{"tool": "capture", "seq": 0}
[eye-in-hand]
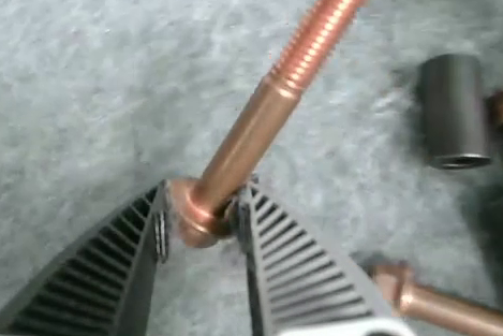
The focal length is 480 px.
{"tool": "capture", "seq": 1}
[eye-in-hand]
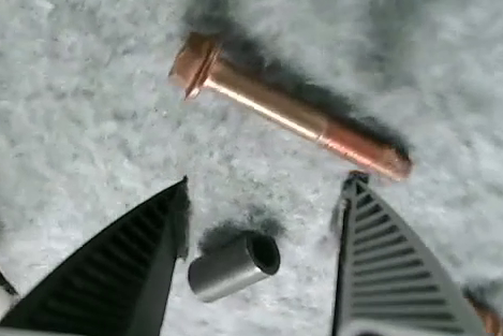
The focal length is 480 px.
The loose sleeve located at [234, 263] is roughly 0.02 metres across.
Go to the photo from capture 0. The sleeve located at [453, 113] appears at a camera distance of 0.15 metres.
